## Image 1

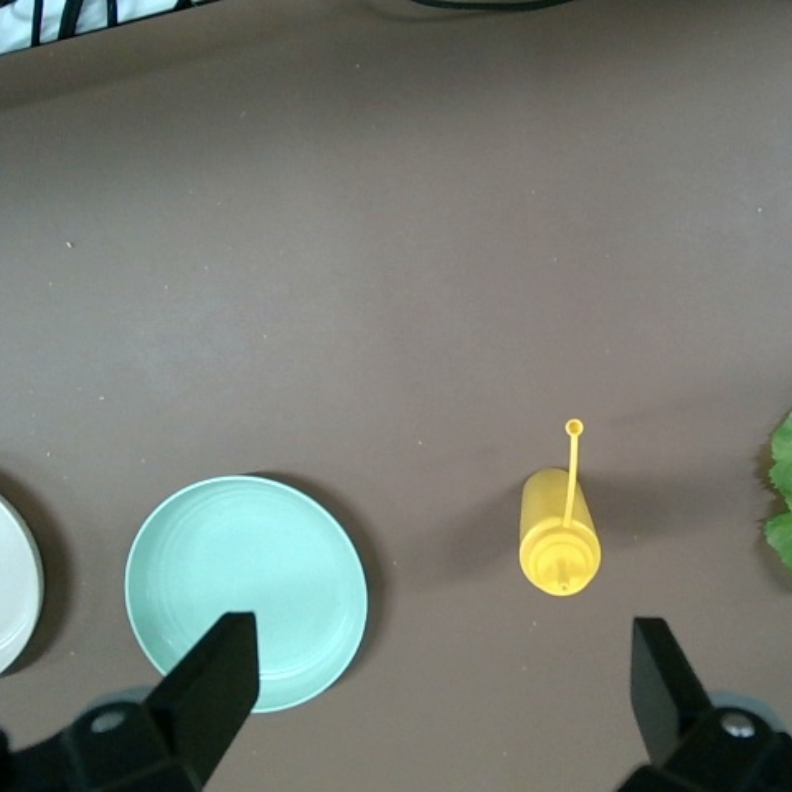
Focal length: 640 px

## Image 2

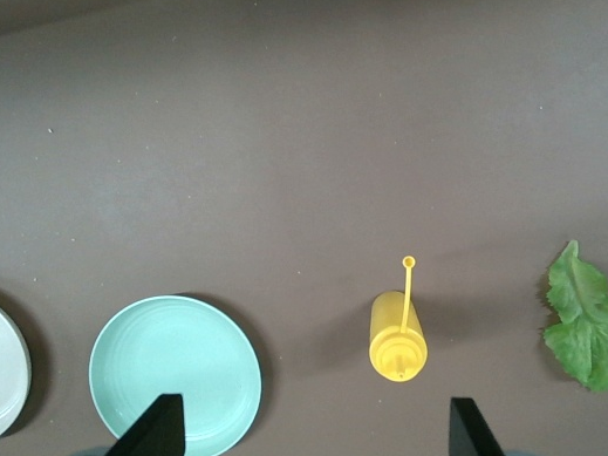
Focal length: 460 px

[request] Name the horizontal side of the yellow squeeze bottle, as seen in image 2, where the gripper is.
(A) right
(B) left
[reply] B
